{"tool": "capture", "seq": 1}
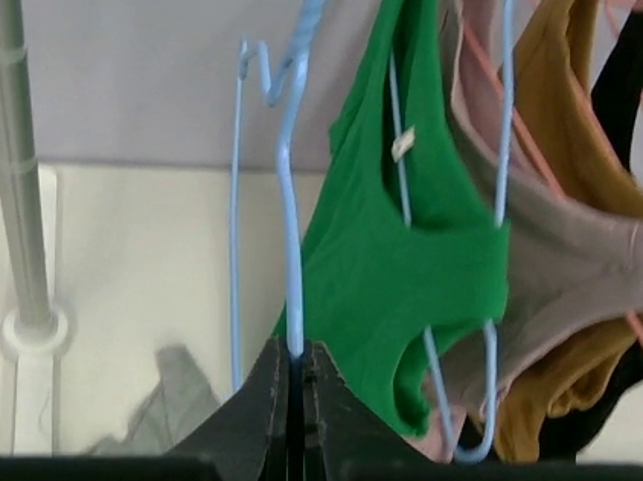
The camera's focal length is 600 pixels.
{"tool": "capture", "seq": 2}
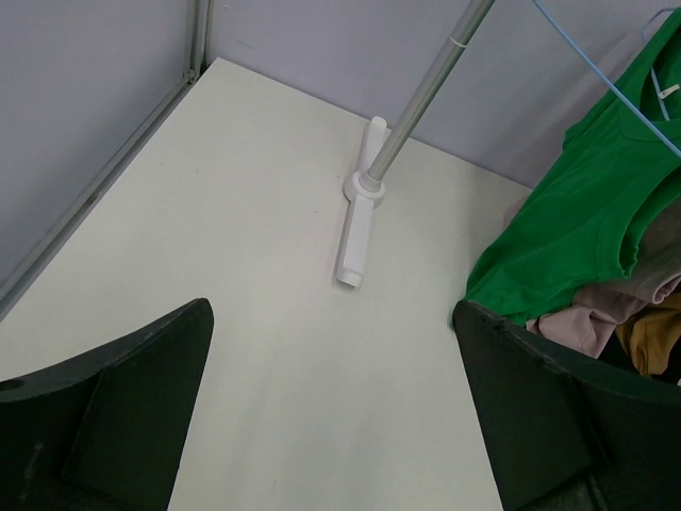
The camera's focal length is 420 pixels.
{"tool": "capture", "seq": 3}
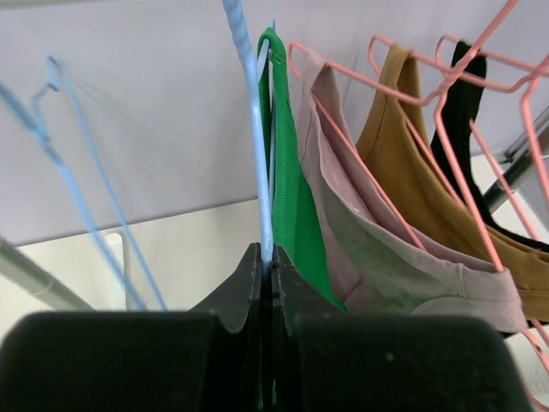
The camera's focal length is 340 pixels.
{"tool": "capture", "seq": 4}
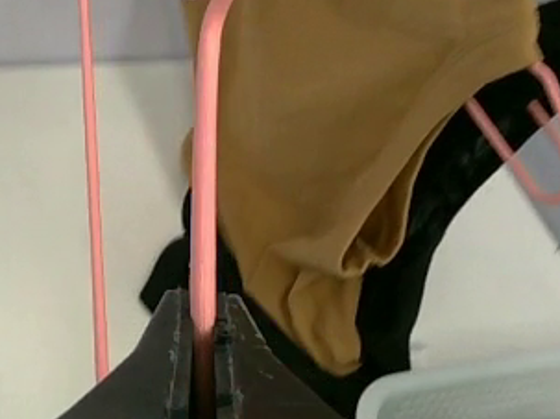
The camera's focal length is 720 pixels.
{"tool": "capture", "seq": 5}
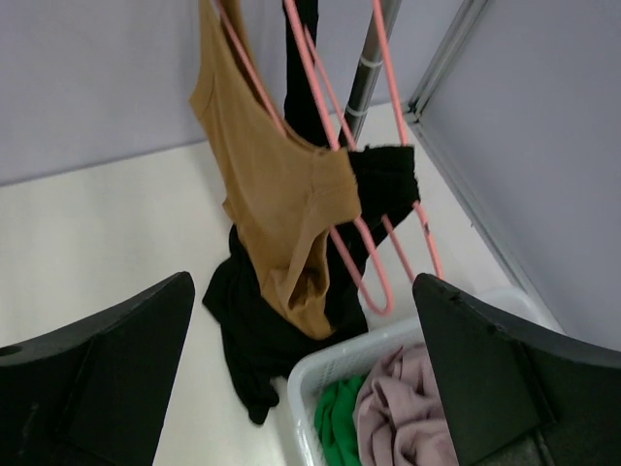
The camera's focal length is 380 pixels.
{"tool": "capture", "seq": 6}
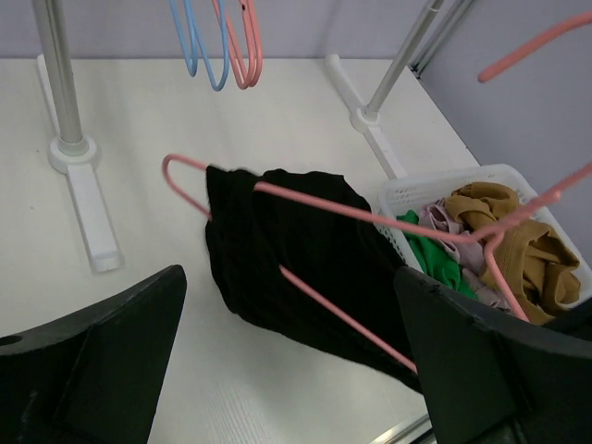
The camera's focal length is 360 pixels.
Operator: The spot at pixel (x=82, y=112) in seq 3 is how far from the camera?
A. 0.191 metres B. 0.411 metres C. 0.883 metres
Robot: B.
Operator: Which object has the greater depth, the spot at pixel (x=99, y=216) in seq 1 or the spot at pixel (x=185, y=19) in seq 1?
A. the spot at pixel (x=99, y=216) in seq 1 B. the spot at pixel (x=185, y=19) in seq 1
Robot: A.
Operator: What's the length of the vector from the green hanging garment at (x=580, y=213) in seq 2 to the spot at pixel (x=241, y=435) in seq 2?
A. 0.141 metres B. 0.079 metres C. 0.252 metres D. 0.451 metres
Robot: D.
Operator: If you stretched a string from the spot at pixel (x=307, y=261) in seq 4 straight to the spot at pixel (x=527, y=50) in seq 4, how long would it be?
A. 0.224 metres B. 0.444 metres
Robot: A.
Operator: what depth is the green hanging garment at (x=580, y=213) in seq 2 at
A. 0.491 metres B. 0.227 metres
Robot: A.
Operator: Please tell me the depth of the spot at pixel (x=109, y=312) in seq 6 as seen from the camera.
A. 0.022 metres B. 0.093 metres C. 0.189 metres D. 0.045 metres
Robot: B.
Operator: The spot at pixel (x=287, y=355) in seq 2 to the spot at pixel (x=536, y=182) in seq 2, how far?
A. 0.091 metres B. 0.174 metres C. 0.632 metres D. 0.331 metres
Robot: C.
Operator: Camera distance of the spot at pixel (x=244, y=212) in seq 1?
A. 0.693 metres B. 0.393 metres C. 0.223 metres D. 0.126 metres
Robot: A.
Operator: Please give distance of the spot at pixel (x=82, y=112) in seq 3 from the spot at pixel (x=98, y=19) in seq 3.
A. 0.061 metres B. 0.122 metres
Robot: B.
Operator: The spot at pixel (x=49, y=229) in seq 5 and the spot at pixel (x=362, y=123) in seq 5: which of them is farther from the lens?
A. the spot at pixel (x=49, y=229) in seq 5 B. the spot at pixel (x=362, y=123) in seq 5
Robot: A.
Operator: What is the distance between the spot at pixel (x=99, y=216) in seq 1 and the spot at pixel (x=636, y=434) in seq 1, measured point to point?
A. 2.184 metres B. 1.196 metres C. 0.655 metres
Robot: C.
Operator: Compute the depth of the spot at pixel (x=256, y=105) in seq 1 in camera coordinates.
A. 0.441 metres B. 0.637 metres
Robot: B.
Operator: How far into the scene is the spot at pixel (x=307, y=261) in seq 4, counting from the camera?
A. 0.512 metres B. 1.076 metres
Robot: A.
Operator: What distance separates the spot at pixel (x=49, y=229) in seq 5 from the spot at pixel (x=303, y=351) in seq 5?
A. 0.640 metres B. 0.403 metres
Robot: B.
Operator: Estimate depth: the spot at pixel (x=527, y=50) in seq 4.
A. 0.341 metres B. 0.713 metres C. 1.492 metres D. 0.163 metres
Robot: A.
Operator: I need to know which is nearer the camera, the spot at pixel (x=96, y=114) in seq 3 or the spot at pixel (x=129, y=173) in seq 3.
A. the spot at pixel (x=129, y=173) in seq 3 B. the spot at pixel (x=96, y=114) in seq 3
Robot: B.
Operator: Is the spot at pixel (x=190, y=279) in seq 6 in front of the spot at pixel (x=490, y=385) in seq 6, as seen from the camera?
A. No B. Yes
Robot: A.
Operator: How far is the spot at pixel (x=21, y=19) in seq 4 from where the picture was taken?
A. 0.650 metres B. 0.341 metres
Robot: A.
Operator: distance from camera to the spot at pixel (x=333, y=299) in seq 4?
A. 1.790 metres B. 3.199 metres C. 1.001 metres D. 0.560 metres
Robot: D.
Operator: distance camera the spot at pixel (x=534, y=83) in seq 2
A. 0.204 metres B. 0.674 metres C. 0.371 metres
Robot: B.
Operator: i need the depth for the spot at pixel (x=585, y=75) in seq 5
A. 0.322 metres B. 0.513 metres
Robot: B.
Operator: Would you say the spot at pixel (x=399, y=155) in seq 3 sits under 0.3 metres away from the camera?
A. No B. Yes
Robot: A.
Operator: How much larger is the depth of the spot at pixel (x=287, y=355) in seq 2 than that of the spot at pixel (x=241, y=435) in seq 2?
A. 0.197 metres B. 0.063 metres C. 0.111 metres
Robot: B.
